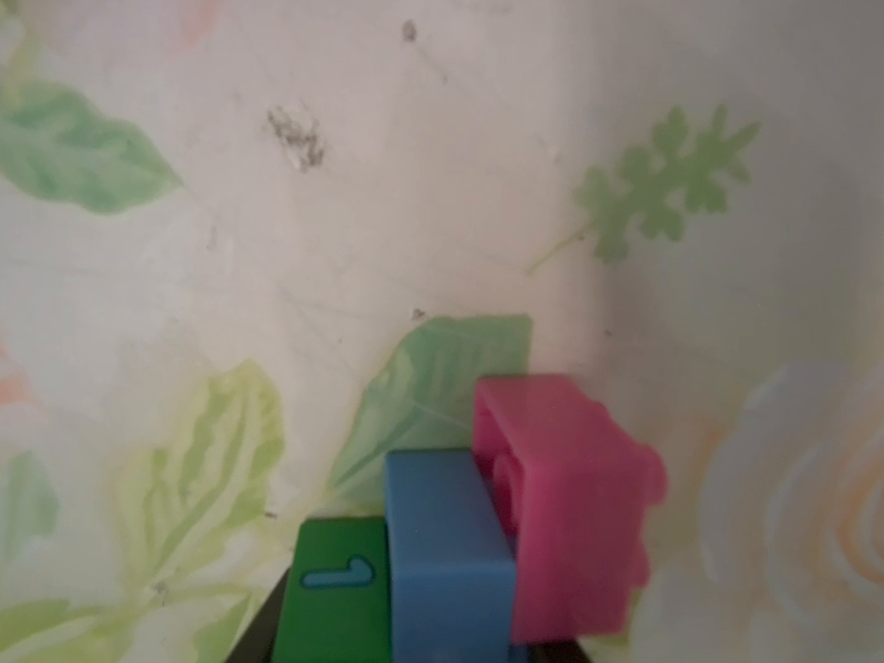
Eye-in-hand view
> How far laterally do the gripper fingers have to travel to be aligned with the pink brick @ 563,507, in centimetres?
Right: 2.4 cm.
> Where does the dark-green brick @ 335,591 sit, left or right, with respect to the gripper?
Left.
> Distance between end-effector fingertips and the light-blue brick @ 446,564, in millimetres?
35 mm.
